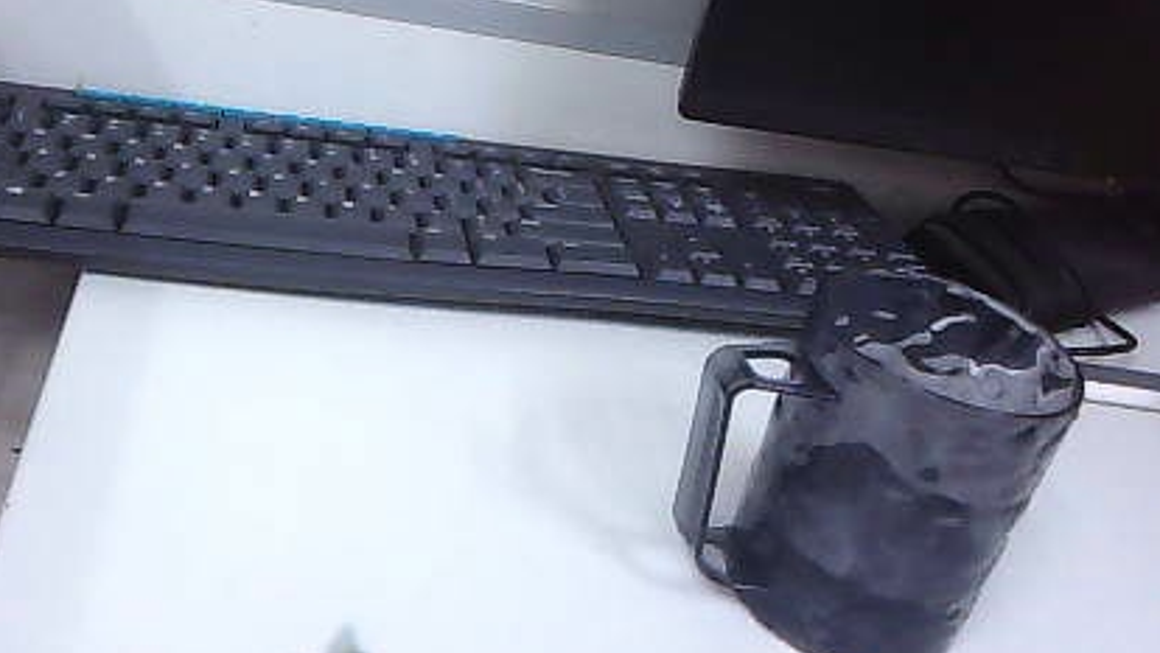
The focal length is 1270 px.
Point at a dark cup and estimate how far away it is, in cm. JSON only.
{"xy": [926, 404], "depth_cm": 34.1}
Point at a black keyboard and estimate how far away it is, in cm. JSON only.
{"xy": [166, 189], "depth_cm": 51.4}
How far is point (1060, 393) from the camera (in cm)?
37.0
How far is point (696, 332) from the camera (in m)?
0.54
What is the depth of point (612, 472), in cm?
44.1
